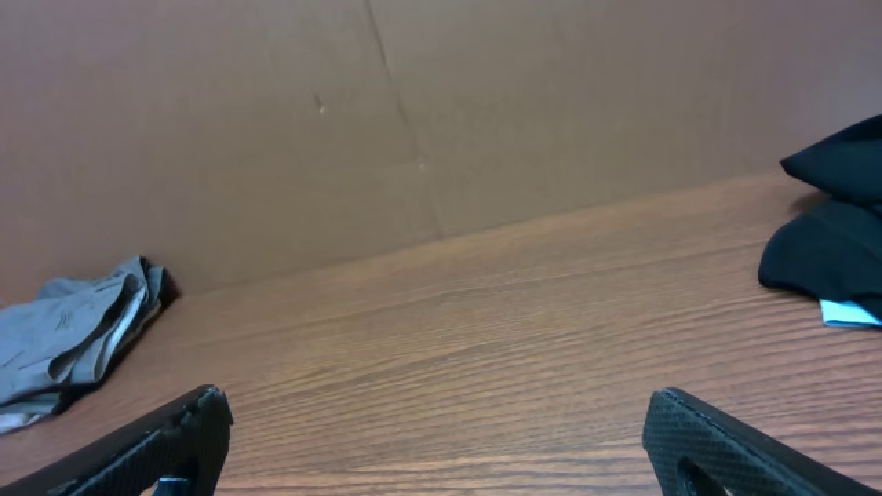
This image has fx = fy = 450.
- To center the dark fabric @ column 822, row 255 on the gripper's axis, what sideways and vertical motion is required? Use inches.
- Right by 11.9 inches, down by 3.2 inches.
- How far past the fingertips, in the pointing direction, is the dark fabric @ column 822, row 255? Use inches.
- Approximately 9.6 inches.
